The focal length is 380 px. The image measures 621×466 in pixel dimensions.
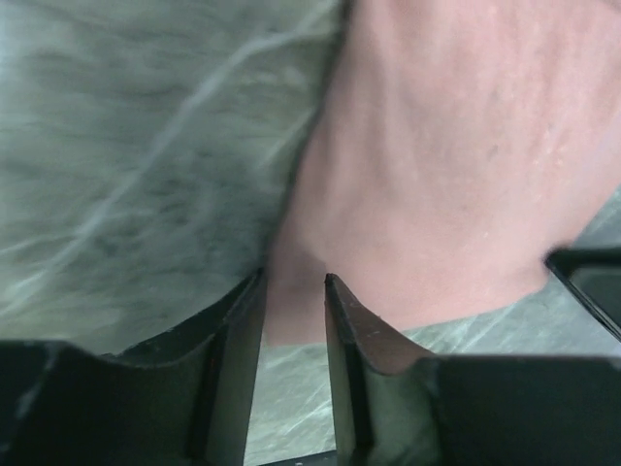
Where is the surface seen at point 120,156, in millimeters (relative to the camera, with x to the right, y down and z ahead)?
(-53, -22, 106)

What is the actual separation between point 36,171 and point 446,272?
0.188m

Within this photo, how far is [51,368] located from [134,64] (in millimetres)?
87

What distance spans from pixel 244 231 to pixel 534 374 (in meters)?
0.117

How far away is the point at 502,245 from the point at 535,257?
0.056 m

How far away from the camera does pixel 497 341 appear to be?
1.089 feet

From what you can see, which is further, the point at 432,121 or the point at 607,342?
the point at 607,342

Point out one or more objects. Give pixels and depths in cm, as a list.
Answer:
- salmon-pink cloth t-shirt (456, 175): 16.3 cm

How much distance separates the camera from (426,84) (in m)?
0.129

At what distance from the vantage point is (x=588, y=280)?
245 millimetres

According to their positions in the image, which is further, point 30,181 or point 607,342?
point 607,342

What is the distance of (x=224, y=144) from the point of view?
119mm

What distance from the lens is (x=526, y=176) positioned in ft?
0.602

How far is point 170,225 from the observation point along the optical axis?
12.5cm

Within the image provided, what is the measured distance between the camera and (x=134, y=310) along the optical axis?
136mm

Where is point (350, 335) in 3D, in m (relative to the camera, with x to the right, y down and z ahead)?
(0.009, 0.023, 0.086)

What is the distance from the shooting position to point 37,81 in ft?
0.291

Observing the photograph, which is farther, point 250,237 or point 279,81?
point 250,237
